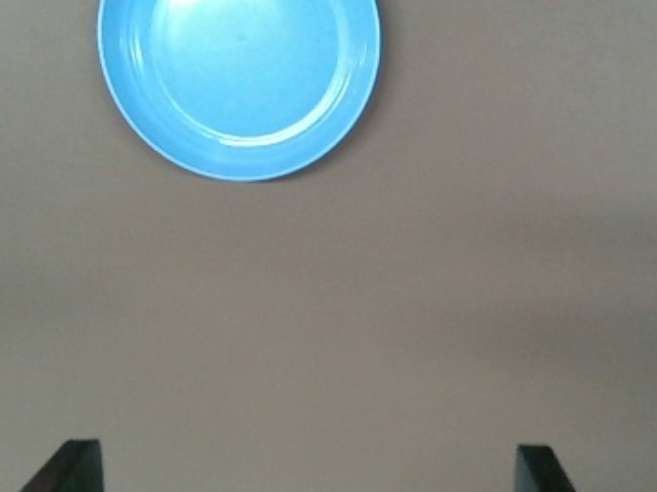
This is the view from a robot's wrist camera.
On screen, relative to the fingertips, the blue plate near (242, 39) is higher.
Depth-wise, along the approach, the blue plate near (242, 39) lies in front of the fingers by 36 centimetres.
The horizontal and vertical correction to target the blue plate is 7 centimetres to the left and 14 centimetres up.
